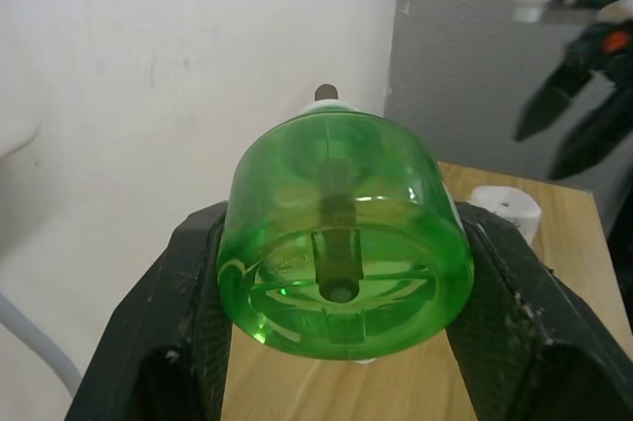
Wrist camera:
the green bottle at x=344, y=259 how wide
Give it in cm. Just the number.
4.1
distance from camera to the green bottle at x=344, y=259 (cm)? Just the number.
6.9
